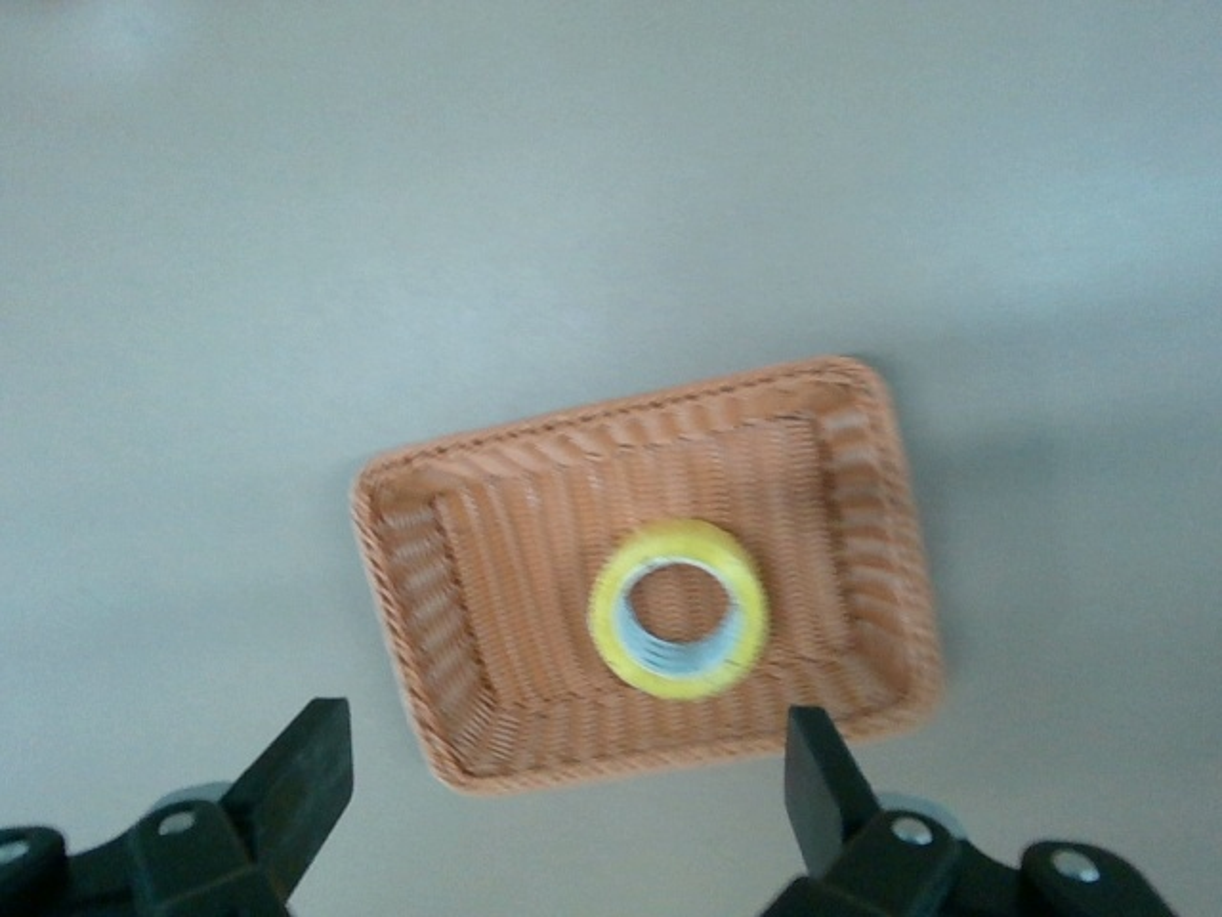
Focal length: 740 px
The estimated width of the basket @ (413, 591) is 24.2 centimetres.
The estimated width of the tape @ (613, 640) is 11.7 centimetres.
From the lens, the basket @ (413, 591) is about 50.9 centimetres away.
